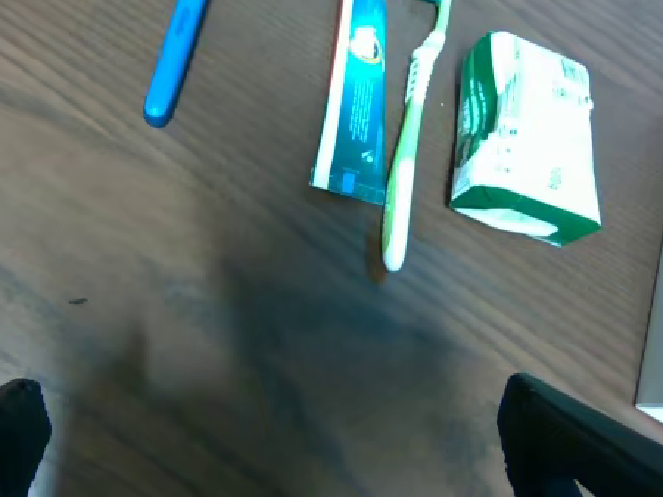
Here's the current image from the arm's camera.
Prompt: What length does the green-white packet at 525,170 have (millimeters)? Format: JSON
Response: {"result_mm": 87}

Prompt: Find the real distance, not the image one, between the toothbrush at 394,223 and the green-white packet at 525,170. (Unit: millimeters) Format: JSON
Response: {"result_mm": 54}

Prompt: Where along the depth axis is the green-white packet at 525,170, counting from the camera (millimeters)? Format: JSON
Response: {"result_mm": 186}

